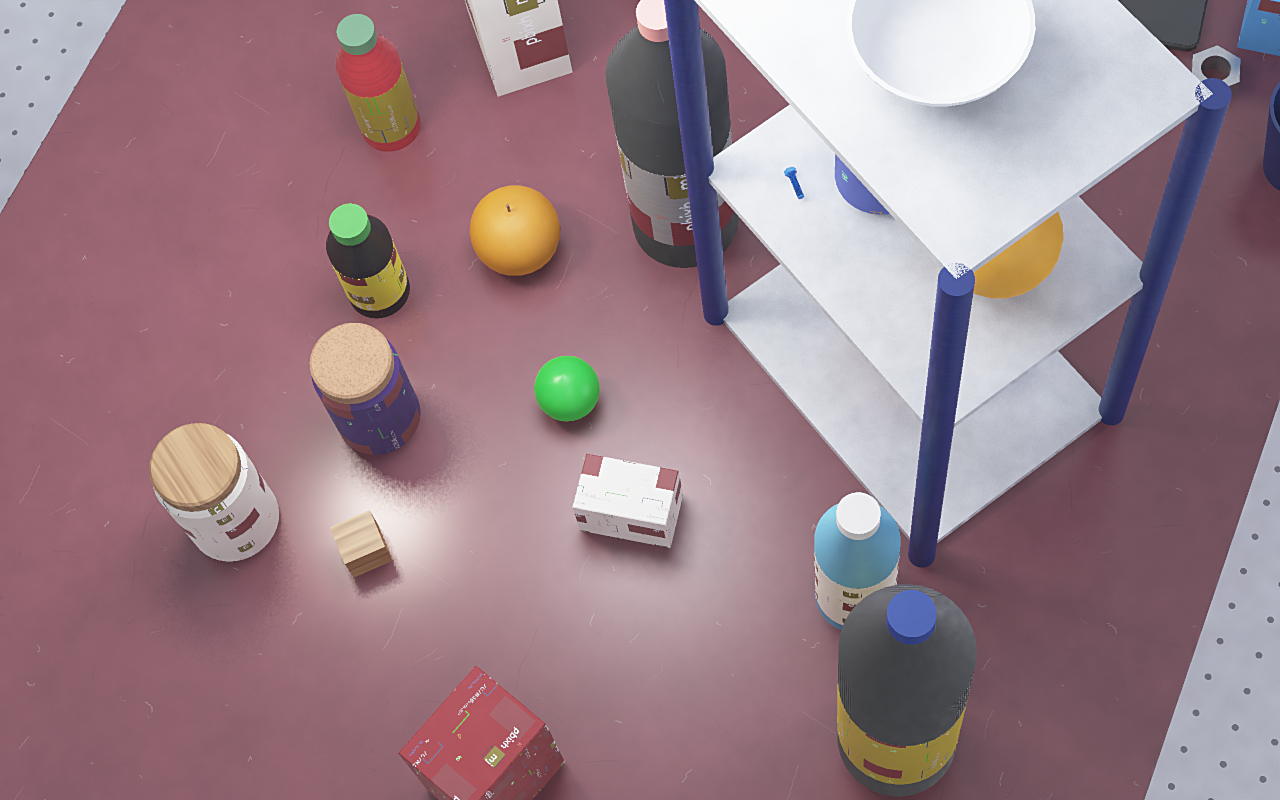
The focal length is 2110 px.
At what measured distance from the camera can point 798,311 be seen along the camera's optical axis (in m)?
1.703

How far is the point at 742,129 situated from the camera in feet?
5.843

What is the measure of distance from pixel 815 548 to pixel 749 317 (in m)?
0.271

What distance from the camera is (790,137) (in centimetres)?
149.6

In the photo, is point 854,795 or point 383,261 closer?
point 854,795

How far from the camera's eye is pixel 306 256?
1.768 metres

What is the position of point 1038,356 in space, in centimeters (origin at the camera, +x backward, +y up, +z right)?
(-141.5, 2.9, 26.7)

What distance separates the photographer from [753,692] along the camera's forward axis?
1591 mm

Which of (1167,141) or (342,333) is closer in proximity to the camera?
(342,333)

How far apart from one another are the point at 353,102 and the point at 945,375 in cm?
66.2

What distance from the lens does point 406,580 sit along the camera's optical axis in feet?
5.409

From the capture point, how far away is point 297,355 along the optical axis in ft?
5.684

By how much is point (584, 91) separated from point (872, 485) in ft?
1.427

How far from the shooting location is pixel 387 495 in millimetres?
1678

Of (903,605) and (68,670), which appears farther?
(68,670)

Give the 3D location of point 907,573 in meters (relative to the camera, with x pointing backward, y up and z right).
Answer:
(-1.618, -0.133, 0.205)

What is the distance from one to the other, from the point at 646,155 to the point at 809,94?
348 mm
